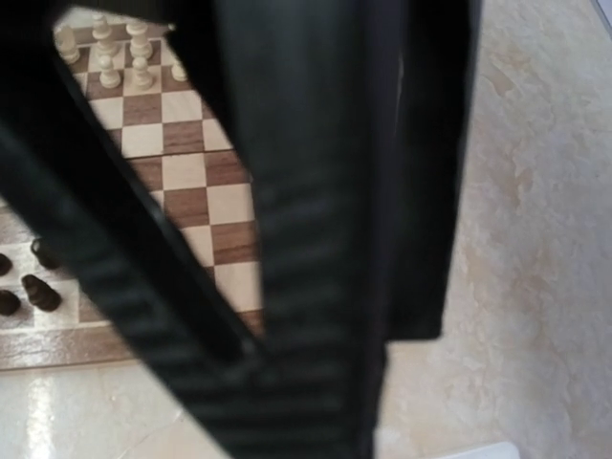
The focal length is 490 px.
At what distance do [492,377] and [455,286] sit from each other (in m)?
0.074

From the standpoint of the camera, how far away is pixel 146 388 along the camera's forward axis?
309 mm

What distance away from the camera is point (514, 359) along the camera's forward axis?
0.348 meters

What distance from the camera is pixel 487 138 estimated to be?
1.398 ft

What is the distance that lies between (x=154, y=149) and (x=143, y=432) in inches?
7.84

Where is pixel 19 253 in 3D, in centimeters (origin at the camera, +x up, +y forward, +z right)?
(-1.7, 30.7, -19.3)

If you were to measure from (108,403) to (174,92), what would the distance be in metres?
0.237

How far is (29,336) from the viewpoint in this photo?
0.944 feet

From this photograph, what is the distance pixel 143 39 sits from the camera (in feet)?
1.215

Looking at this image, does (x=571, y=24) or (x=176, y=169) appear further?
(x=571, y=24)

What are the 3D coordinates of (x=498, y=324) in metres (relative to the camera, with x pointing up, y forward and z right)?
(-0.073, 0.357, 0.152)

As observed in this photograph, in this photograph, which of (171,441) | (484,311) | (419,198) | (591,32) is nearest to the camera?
(419,198)

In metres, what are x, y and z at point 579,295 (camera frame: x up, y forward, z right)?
(-0.056, 0.376, 0.234)

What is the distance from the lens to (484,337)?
352 mm

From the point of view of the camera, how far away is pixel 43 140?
49 millimetres

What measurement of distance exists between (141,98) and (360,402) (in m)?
0.369

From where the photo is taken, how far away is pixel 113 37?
38.8cm

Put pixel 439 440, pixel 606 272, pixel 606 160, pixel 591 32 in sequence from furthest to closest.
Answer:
pixel 591 32 > pixel 606 160 > pixel 606 272 > pixel 439 440

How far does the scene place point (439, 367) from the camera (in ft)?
1.111

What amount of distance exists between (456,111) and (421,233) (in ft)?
0.069

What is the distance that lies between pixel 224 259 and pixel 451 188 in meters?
0.260

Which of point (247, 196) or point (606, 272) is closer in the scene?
point (247, 196)
